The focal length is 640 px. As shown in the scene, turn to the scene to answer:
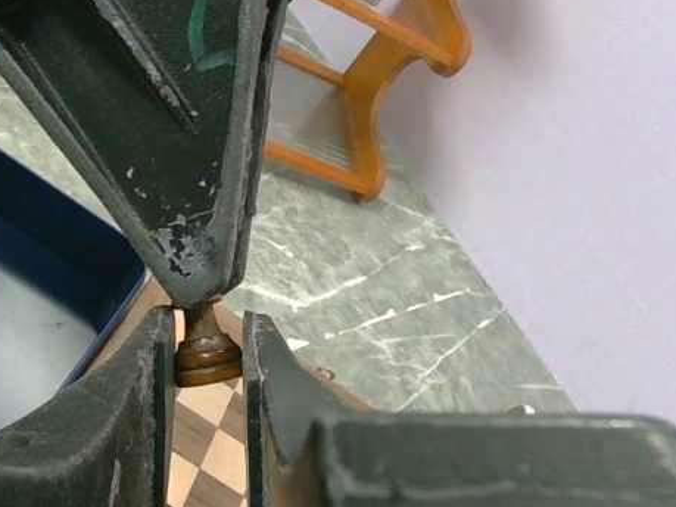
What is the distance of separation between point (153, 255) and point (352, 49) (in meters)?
0.69

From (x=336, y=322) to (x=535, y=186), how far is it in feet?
0.86

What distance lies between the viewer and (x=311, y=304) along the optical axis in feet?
1.74

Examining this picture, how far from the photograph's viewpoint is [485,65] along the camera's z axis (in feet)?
2.22

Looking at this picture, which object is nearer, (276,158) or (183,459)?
(183,459)

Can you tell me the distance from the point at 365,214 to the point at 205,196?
527mm

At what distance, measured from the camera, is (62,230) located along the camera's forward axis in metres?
0.39

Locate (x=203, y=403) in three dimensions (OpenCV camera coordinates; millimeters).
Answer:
(-83, 92, 385)

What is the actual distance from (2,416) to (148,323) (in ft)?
0.83

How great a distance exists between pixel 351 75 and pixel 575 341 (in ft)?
1.19

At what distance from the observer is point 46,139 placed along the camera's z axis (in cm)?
46.4

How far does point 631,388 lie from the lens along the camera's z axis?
634 mm

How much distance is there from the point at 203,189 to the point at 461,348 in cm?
51.3

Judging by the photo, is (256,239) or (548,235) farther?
(548,235)

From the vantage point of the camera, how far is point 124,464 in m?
0.07

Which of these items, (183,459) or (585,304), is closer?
(183,459)

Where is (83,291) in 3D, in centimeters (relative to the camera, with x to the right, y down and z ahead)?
(-16.9, 2.5, 40.4)

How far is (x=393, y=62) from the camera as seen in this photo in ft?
2.18

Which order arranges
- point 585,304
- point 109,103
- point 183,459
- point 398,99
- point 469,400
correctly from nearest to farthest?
point 109,103
point 183,459
point 469,400
point 585,304
point 398,99

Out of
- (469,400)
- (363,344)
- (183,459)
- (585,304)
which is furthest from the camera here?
(585,304)

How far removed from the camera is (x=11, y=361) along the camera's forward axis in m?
0.35

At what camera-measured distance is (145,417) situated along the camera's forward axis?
3.51 inches

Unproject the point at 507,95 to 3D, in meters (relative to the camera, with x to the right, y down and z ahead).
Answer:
(0.165, -0.158, 0.668)
